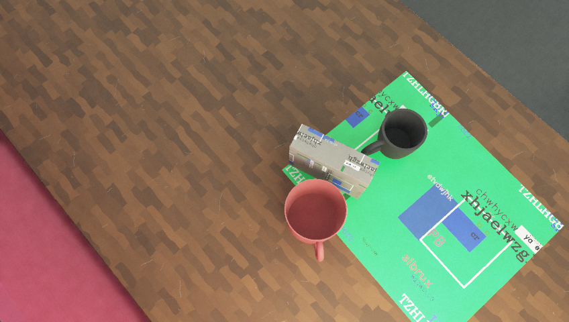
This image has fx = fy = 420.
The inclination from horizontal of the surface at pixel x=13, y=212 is 90 degrees.
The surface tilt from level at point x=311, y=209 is 0 degrees.
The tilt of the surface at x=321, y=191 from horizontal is 86 degrees.
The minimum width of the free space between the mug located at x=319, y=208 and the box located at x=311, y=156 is 1.9 cm.
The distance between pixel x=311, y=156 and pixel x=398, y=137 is 20.8 cm.
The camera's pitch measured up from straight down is 17 degrees.
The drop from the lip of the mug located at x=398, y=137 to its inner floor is 6.6 cm.
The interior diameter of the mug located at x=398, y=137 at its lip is 6.8 cm.
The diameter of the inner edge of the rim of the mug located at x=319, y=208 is 9.2 cm.
